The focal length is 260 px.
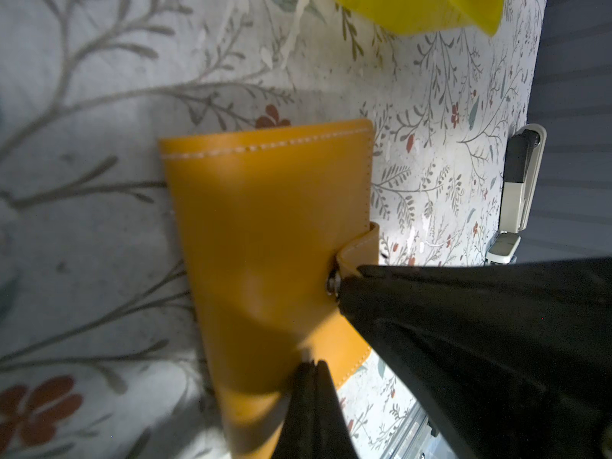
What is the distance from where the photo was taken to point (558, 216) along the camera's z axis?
18.67 inches

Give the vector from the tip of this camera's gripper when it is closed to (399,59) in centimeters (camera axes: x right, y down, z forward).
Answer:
(4.7, -13.4, 3.9)

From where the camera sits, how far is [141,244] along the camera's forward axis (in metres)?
0.065

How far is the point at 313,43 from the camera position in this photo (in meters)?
0.092

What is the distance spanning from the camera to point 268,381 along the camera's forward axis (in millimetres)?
82

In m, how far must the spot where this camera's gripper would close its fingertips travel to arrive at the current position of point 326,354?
0.011

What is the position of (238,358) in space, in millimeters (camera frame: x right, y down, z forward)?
(-19, 34, 72)

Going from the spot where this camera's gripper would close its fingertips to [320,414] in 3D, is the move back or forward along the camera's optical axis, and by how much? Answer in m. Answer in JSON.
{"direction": "back", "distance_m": 0.025}

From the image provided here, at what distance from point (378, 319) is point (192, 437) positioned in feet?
0.227

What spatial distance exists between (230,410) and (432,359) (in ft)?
0.208

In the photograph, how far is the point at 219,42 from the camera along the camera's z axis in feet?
0.228

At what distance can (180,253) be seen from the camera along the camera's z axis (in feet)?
0.234

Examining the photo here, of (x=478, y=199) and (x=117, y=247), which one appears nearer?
(x=117, y=247)

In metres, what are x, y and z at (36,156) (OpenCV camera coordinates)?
(-0.051, -0.013, 0.050)

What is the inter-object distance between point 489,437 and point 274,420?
6.6 cm

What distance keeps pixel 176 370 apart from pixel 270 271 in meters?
0.040

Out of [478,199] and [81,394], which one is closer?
[81,394]

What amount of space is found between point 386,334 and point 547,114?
0.599 meters

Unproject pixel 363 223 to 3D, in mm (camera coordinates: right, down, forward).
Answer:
(22, -2, 99)

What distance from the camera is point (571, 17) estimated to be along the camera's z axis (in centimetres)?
41.2

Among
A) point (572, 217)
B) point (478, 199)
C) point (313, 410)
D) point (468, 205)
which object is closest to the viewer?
point (313, 410)

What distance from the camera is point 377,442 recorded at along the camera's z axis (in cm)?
19.7

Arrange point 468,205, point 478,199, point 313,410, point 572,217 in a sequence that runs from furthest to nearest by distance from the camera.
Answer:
point 572,217, point 478,199, point 468,205, point 313,410

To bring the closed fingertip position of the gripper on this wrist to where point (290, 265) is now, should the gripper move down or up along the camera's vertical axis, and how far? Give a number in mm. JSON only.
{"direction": "up", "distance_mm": 41}

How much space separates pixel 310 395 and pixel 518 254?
0.641 m

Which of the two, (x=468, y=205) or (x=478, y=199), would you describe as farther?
(x=478, y=199)

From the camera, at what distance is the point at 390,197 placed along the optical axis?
0.149 metres
